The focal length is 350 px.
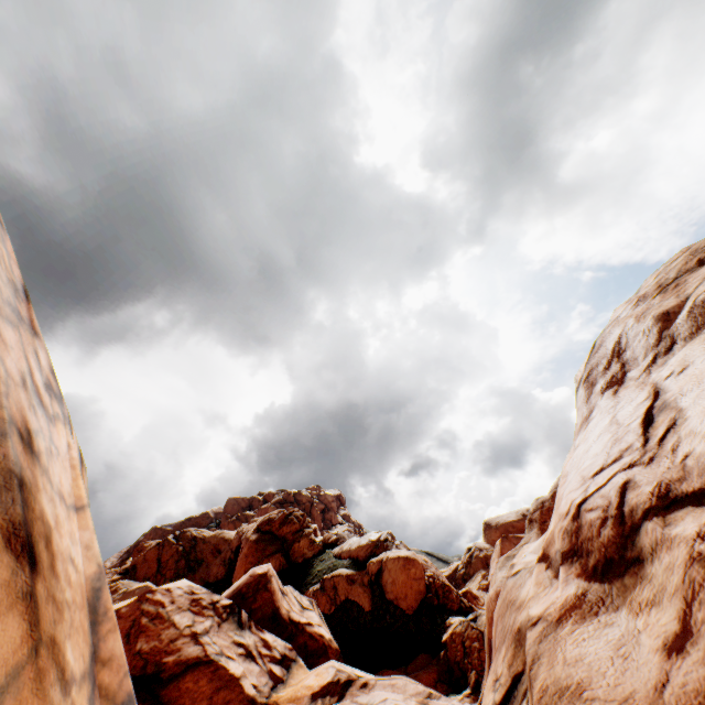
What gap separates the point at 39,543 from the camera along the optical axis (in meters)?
3.20

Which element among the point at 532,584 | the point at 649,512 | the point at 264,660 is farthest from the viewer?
the point at 264,660

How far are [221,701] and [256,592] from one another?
21.5 ft

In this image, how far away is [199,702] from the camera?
37.4 ft

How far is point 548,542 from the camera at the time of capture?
27.3 ft

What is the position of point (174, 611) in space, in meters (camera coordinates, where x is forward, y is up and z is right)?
(14.13, -10.40, -7.13)

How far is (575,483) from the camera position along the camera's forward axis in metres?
8.25

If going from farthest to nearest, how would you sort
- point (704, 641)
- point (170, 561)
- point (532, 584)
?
point (170, 561) > point (532, 584) > point (704, 641)

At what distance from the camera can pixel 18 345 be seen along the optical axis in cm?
403

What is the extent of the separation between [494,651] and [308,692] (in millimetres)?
7005

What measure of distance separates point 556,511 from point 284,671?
12847 millimetres

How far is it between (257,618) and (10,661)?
1859 centimetres

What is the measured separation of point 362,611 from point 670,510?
38.3 meters

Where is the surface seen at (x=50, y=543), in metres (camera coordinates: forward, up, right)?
(3.46, -1.87, -2.97)

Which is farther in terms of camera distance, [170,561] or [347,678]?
[170,561]

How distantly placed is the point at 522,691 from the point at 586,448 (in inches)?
219

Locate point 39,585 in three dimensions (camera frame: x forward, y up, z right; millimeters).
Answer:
(2990, -1976, -2659)

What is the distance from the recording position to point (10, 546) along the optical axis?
280 centimetres

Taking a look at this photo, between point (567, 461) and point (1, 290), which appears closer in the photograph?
point (1, 290)

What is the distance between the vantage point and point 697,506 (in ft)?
16.2

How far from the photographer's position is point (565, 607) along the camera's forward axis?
6238 mm

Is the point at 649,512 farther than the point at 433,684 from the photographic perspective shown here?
No

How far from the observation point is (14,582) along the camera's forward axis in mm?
2703
